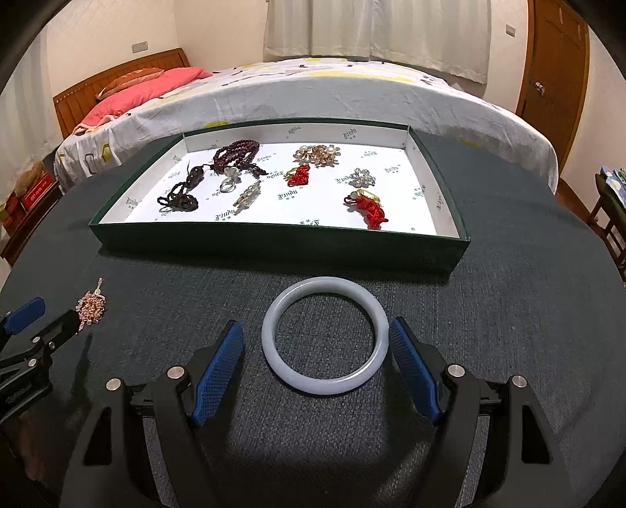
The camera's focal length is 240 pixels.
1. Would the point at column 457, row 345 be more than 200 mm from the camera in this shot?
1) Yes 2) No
2) No
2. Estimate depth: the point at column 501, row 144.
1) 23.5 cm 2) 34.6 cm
2) 34.6 cm
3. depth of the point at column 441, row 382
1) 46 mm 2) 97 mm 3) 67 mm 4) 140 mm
3) 67 mm
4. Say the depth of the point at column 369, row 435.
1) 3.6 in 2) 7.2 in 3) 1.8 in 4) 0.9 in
1) 3.6 in
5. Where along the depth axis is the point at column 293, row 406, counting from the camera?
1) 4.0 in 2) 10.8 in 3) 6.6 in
1) 4.0 in
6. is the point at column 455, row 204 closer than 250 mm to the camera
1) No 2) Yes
2) Yes
